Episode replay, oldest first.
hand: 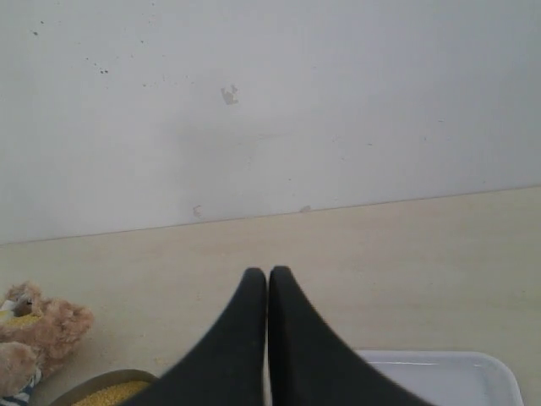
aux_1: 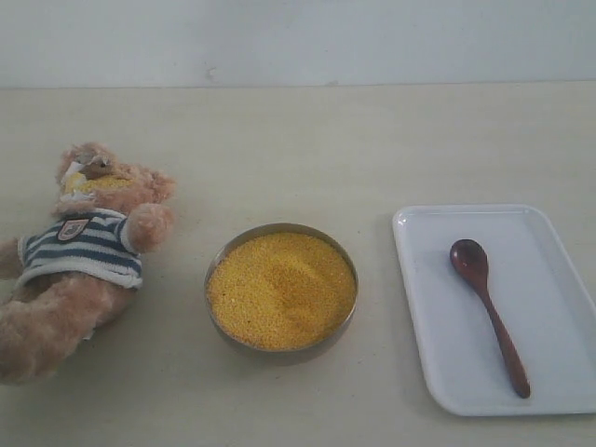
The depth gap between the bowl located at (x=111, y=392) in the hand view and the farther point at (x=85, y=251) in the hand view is 41 cm.
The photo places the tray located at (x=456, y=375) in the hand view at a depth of 39 cm.
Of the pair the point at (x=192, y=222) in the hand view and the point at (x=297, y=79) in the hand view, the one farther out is the point at (x=192, y=222) in the hand view.
